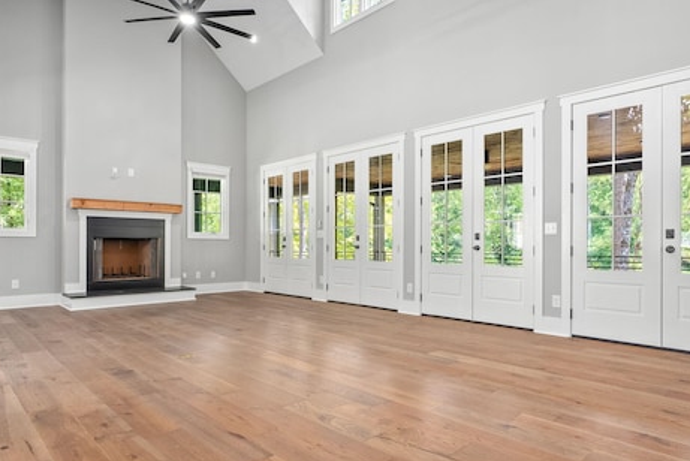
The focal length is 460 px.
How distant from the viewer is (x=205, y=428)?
87.9 inches

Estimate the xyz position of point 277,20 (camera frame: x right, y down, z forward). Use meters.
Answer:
(-1.10, -3.41, 7.58)

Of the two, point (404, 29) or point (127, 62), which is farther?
point (127, 62)

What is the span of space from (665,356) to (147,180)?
7251mm

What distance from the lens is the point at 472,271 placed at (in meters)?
5.49

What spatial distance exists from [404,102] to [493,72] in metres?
1.29

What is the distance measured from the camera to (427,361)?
3.63 m

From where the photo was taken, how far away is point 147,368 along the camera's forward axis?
3324mm

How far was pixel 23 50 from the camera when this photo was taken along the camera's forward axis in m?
6.72

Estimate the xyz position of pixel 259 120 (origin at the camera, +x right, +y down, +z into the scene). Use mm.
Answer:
(-1659, -2117, 8939)

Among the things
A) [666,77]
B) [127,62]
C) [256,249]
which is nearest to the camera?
[666,77]

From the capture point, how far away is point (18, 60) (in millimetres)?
6673

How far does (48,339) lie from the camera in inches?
172

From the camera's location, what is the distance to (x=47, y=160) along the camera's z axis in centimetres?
687

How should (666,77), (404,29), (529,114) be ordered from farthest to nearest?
(404,29) > (529,114) > (666,77)

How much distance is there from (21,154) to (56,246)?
1401mm

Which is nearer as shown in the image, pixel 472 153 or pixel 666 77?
pixel 666 77

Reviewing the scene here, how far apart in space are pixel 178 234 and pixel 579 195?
615 cm

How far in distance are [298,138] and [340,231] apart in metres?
1.91

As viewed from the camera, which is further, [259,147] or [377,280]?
[259,147]

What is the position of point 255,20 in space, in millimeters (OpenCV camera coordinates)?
(-1521, -3529, 7844)

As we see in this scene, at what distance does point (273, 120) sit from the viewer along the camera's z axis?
28.3 feet

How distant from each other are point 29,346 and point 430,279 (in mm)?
4384
